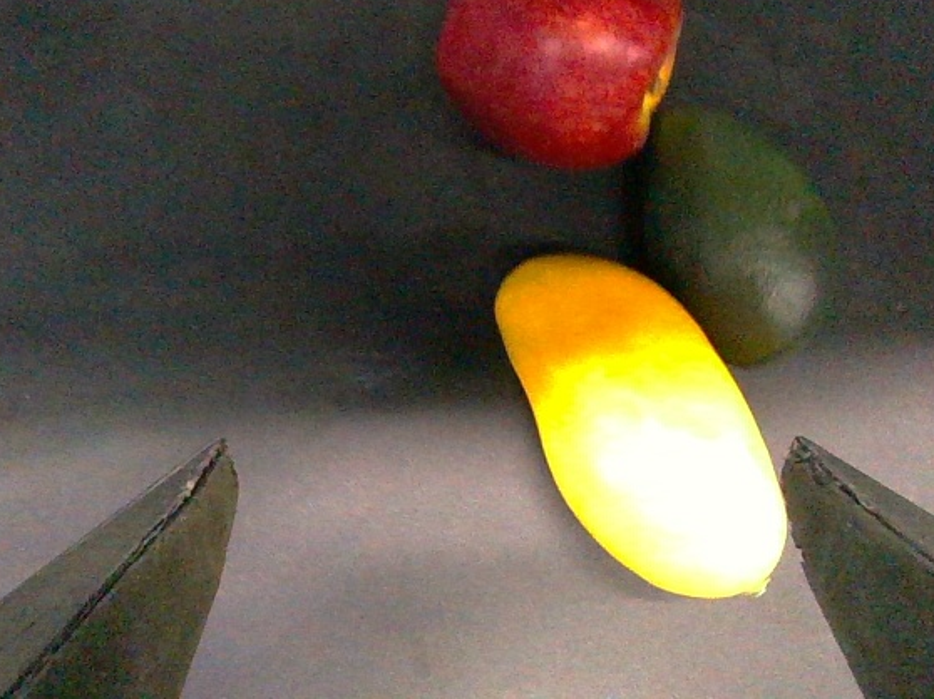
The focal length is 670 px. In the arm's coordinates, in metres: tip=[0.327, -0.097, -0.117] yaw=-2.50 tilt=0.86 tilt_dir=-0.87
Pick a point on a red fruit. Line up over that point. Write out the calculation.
Red fruit: at (558, 47)
Spot straight below the gripper: (484, 498)
Gap right in the picture ≈ 0.023 m
Gap up in the picture ≈ 0.135 m
Picture right, in the arm's axes = (cos(yaw), sin(yaw)) = (cos(-2.50), sin(-2.50)) = (-0.801, -0.598)
Picture up, in the arm's axes = (-sin(yaw), cos(yaw)) = (0.598, -0.801)
Move = gap right × picture right + gap up × picture up = 0.023 × (-0.801, -0.598) + 0.135 × (0.598, -0.801) = (0.062, -0.122) m
Target = tip + move = (0.327, -0.097) + (0.062, -0.122) = (0.389, -0.219) m
Distance to move = √(0.062² + (-0.122)²) = 0.137 m
Lined up to begin with (within 0.02 m)? 0.137 ≥ 0.02, so no
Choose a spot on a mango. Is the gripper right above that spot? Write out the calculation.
Mango: at (658, 457)
Spot straight below the gripper: (484, 498)
Gap right in the picture ≈ 0.048 m
Gap up in the picture ≈ 0.009 m
Picture right, in the arm's axes = (cos(yaw), sin(yaw)) = (cos(-2.50), sin(-2.50)) = (-0.801, -0.598)
Picture up, in the arm's axes = (-sin(yaw), cos(yaw)) = (0.598, -0.801)
Move = gap right × picture right + gap up × picture up = 0.048 × (-0.801, -0.598) + 0.009 × (0.598, -0.801) = (-0.033, -0.036) m
Target = tip + move = (0.327, -0.097) + (-0.033, -0.036) = (0.294, -0.133) m
Distance to move = √((-0.033)² + (-0.036)²) = 0.049 m
Lined up (within 0.02 m)? 0.049 ≥ 0.02, so no
